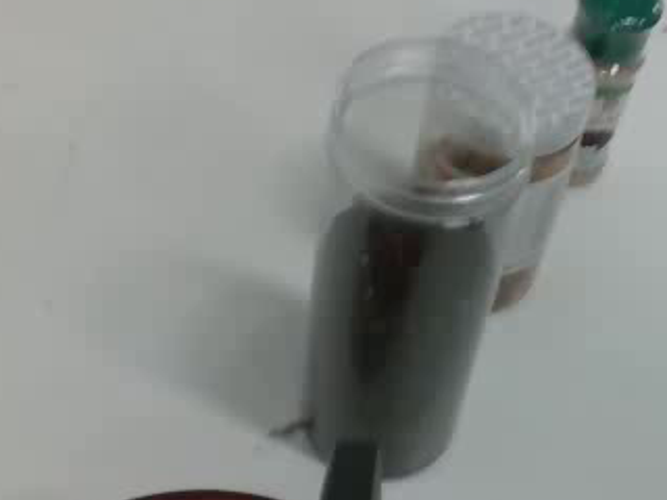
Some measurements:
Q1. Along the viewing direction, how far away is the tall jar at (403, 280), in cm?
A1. 39.6cm

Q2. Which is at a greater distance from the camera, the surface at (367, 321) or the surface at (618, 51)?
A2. The surface at (618, 51)

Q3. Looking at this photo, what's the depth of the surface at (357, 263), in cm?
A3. 39.9cm

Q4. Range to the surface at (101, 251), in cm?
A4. 55.5cm

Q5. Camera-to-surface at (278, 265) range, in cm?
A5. 55.6cm

